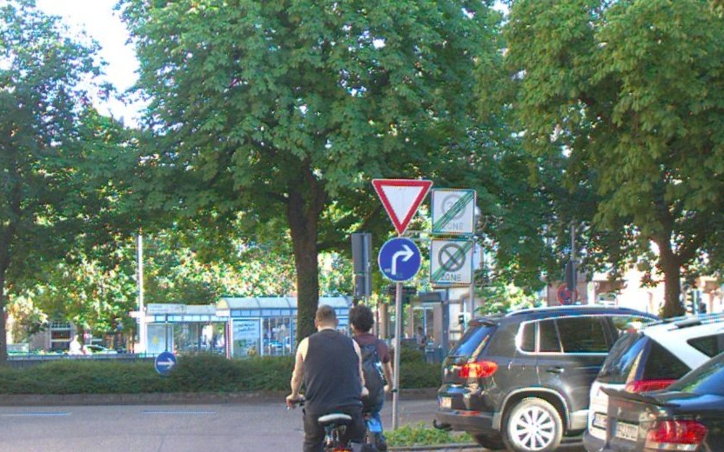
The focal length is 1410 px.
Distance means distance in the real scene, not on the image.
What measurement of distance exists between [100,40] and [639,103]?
757 inches

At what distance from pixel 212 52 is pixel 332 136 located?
3.36 m

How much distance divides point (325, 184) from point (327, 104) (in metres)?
4.08

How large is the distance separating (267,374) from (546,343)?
66.8 feet

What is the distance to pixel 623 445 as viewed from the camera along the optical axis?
10092 mm

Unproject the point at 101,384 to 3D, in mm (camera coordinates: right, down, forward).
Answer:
(-6691, 3874, 35561)

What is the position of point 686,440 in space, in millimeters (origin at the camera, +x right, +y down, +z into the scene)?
(2103, 1335, 9300)

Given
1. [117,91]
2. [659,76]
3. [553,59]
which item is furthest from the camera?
[117,91]

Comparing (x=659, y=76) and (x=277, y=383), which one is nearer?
(x=659, y=76)

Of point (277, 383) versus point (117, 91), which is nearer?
point (277, 383)

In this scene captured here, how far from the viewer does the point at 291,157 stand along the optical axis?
36.3 metres

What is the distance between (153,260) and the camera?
239ft

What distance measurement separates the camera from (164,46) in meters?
39.6

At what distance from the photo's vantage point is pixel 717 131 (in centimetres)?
2803

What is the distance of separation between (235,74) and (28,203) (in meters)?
6.75

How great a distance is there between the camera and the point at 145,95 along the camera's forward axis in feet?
125

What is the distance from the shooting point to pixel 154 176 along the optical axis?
35.1 meters

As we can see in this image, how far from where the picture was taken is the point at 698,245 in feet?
146

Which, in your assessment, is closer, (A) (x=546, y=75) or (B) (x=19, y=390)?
(A) (x=546, y=75)

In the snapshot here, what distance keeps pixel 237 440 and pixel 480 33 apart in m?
17.3

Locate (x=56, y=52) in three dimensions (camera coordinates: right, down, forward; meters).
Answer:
(-7.95, -4.33, 36.43)

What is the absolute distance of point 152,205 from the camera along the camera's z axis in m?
34.4

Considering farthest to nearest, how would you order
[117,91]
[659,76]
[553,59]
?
[117,91], [659,76], [553,59]
